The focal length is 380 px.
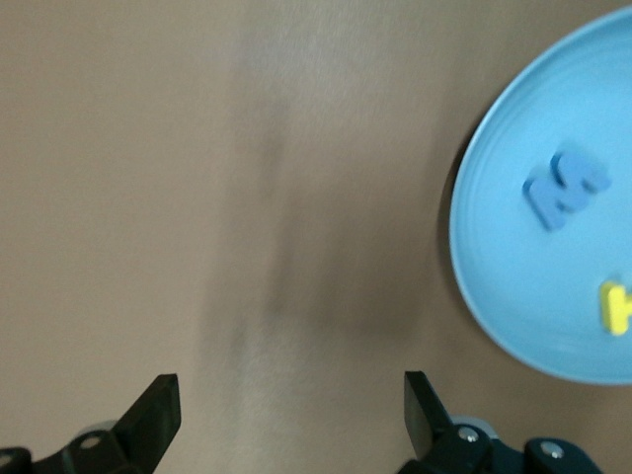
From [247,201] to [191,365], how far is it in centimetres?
12.0

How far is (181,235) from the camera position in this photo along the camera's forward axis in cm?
23.4

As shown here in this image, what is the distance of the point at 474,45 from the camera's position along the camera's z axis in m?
0.201

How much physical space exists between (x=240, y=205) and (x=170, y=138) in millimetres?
55

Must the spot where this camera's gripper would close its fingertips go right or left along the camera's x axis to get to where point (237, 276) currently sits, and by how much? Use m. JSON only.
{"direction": "left", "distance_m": 0.040}

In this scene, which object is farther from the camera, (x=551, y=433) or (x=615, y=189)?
(x=551, y=433)

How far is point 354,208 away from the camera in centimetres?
22.6

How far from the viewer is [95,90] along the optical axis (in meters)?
0.214

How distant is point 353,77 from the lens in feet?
0.682

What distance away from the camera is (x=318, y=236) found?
0.231 m

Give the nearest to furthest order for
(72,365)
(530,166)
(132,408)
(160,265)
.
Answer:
(132,408), (530,166), (160,265), (72,365)

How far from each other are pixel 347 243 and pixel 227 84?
0.371 feet

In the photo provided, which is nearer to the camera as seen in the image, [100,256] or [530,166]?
[530,166]

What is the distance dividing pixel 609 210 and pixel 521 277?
0.199ft

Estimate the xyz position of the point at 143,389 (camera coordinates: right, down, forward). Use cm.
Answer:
(-12.1, 10.5, 26.3)

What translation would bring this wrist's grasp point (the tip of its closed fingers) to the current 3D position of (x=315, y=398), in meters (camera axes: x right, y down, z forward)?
(0.009, 0.049, 0.095)

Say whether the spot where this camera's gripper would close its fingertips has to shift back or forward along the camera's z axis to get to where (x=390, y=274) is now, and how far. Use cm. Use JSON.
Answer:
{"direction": "forward", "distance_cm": 7.1}

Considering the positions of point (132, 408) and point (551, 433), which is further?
point (551, 433)

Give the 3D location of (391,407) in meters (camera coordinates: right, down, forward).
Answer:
(0.050, 0.115, 0.258)

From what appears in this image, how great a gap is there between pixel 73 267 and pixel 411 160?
22.0 centimetres

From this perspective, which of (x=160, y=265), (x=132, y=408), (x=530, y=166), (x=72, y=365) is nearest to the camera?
(x=132, y=408)

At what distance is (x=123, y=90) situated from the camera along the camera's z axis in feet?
0.702

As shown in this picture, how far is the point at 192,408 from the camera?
265 millimetres

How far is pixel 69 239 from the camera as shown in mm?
238

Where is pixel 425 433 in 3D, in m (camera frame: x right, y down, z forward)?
(0.034, 0.061, 0.119)

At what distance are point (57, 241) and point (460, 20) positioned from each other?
26.8 centimetres

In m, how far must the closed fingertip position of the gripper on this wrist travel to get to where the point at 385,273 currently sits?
0.096
